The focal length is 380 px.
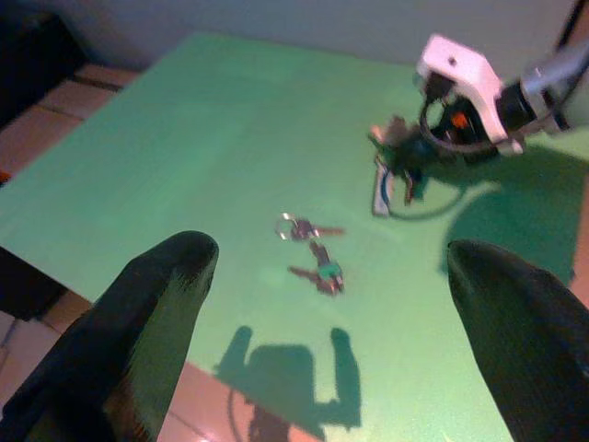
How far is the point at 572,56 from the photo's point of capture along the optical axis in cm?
24.4

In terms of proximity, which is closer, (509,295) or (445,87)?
(509,295)

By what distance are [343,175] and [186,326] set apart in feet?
1.065

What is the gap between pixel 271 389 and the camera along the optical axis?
0.914 feet

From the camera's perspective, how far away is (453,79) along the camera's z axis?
0.893 ft

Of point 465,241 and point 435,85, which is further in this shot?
point 435,85

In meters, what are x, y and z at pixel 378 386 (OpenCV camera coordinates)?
(0.059, 0.117, 0.270)

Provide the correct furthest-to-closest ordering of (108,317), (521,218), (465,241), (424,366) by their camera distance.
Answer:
(521,218) → (424,366) → (465,241) → (108,317)

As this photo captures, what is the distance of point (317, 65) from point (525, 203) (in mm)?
323

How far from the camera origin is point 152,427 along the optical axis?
73mm

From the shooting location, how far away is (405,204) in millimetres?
360

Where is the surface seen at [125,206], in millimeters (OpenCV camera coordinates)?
(-188, -20, 408)

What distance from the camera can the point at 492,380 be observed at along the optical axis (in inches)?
3.09

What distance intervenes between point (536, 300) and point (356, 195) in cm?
31.0

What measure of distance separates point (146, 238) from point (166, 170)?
0.096 m

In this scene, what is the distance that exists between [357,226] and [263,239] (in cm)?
8.9

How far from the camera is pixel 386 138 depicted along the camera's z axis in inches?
15.90

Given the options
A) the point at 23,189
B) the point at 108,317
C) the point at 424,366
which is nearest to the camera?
the point at 108,317

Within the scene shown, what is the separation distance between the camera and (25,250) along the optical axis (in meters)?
0.388

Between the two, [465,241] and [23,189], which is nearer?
[465,241]

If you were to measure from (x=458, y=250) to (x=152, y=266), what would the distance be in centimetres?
7.2

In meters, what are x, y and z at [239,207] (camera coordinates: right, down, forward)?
(-0.059, -0.017, 0.384)

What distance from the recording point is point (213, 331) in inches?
12.19
